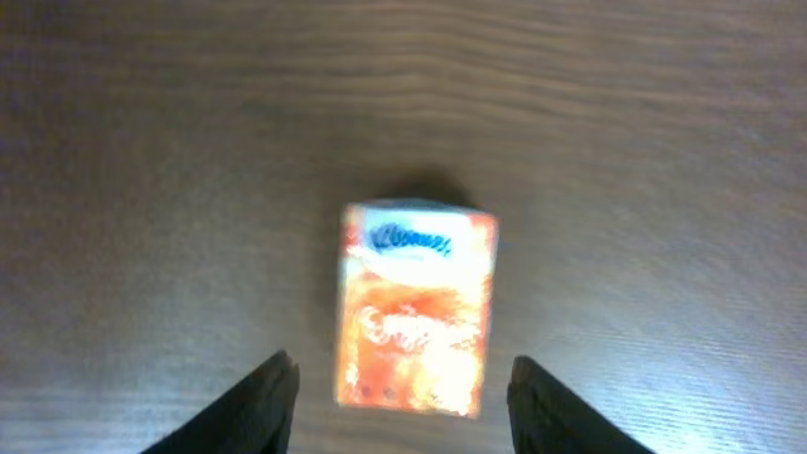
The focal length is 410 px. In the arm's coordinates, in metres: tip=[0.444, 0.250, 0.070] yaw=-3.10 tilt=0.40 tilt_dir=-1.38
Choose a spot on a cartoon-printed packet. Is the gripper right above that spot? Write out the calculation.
Cartoon-printed packet: at (419, 245)
Spot straight below the gripper: (408, 324)
Gap right in the image ≈ 0.003 m
Gap up in the image ≈ 0.027 m
Image right, in the arm's axes = (cos(yaw), sin(yaw)) = (cos(-3.10), sin(-3.10)) = (-0.999, -0.042)
Image up, in the arm's axes = (-sin(yaw), cos(yaw)) = (0.042, -0.999)
Move = gap right · image right + gap up · image up = 0.003 · (-0.999, -0.042) + 0.027 · (0.042, -0.999) = (-0.002, -0.027) m
New position = tip + move = (0.444, 0.250) + (-0.002, -0.027) = (0.442, 0.223) m
Distance to move = √((-0.002)² + (-0.027)²) = 0.027 m
Lined up (within 0.02 m)? 0.027 ≥ 0.02, so no
